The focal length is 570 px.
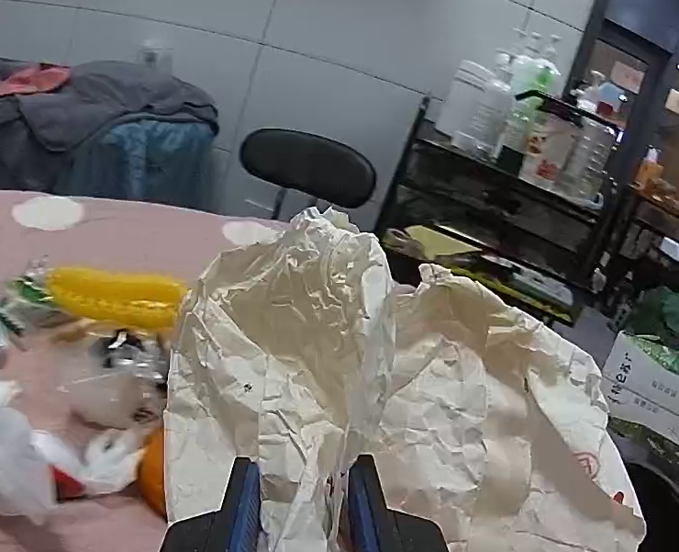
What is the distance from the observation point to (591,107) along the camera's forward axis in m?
0.87

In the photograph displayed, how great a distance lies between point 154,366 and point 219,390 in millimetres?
178

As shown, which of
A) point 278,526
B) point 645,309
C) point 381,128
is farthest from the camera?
point 645,309

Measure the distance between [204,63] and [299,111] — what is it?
0.29 meters

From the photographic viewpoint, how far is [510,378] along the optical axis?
0.15m

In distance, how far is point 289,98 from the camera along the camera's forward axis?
137.8 centimetres

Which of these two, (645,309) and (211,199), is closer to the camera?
(211,199)

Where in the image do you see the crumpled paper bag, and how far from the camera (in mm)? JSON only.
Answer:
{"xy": [379, 377], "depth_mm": 126}

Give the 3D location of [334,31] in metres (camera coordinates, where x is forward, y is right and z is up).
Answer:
(1.304, -0.006, 0.604)

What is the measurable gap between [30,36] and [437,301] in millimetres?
1784

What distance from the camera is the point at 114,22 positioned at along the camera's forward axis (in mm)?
1391

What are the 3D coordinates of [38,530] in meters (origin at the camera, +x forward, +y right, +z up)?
(0.193, -0.126, -0.104)

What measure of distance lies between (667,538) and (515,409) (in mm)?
516

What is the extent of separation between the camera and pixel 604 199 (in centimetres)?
85.5

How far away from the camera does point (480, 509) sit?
125mm

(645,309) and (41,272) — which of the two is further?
(645,309)

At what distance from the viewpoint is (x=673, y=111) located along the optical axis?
3828 millimetres

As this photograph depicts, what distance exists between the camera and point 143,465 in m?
0.27
